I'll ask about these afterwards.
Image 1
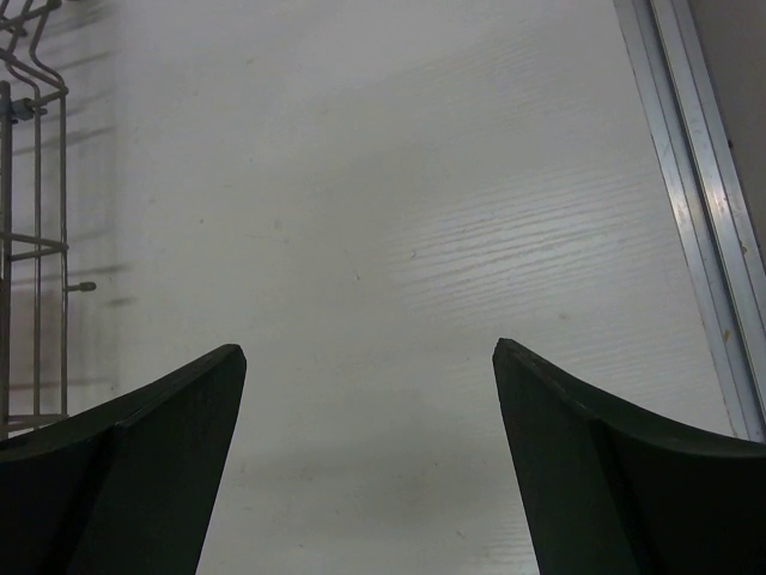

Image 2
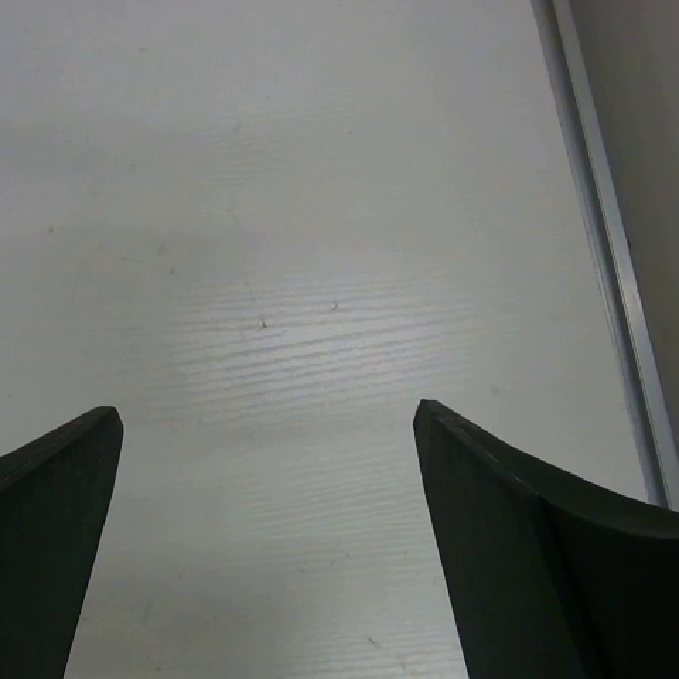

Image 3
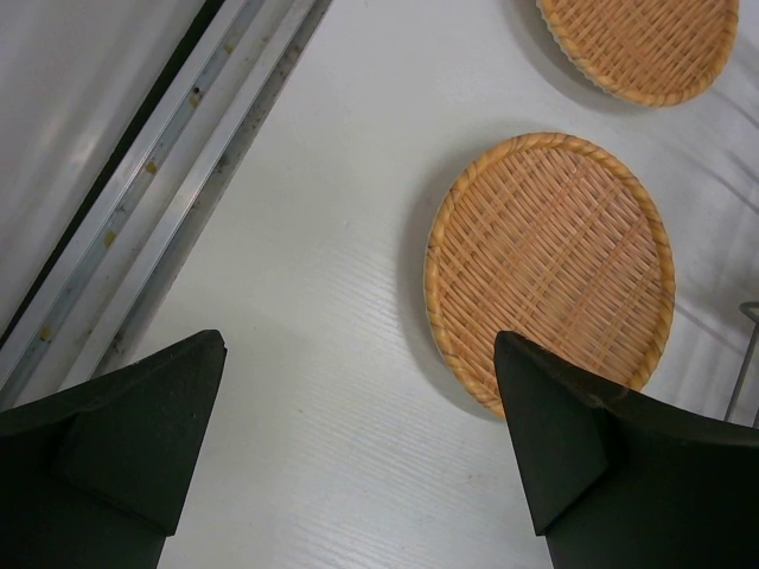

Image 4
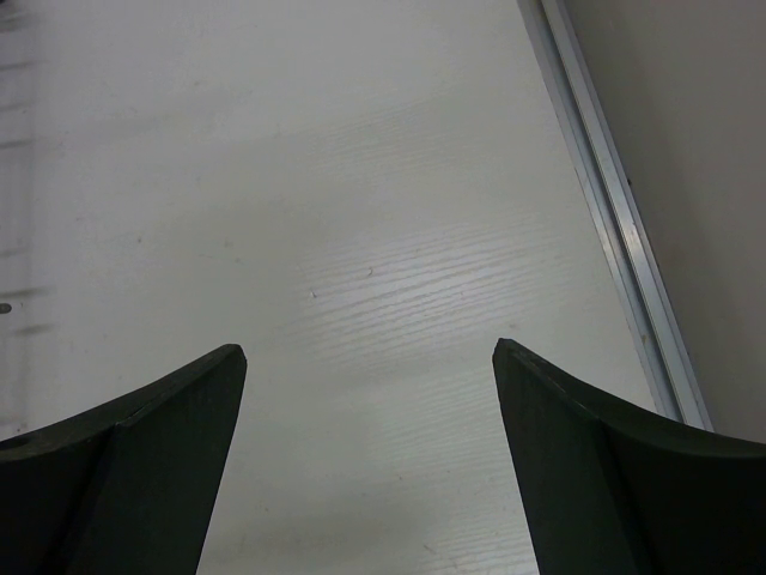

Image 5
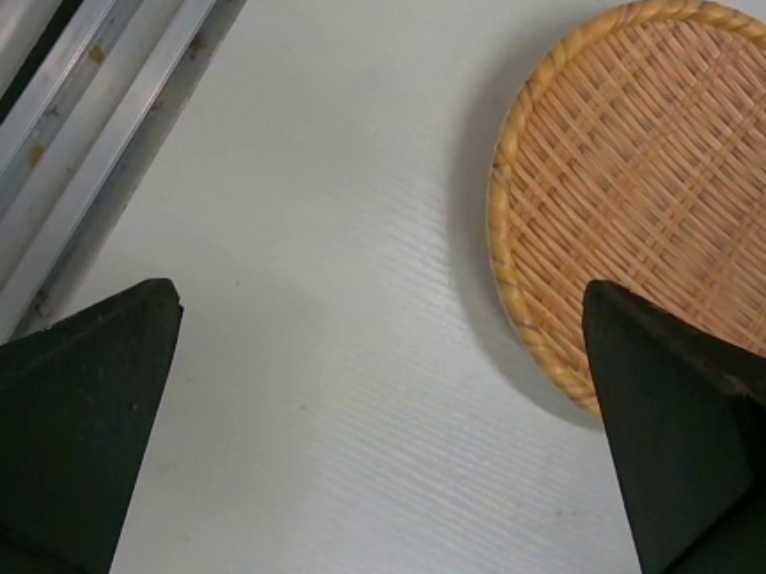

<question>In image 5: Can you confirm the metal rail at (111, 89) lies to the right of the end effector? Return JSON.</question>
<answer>{"result": false}</answer>
